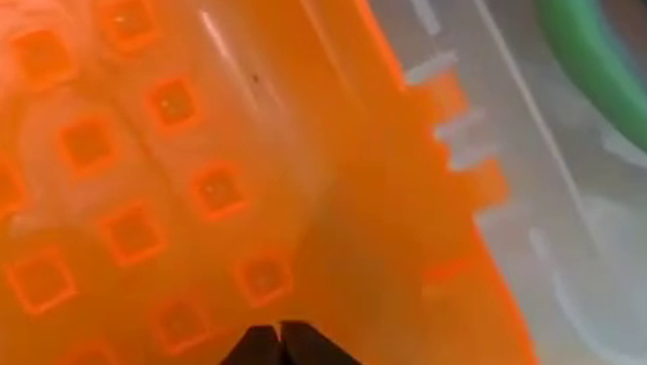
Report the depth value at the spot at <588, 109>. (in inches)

6.1 inches

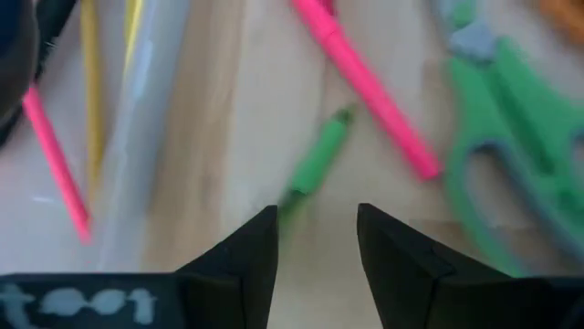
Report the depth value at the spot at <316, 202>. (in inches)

5.3 inches

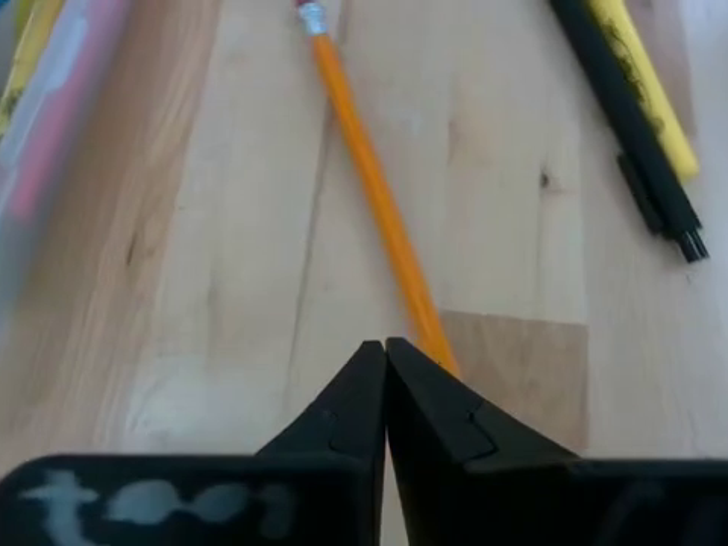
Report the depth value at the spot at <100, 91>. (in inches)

6.5 inches

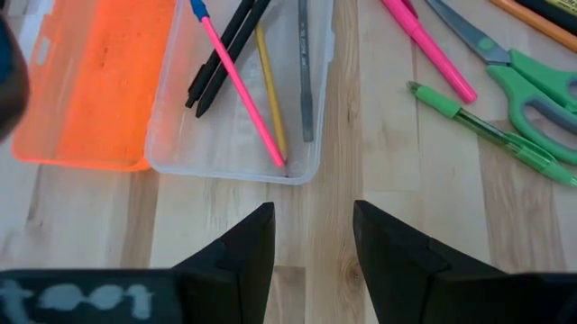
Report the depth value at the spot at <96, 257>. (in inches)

9.9 inches

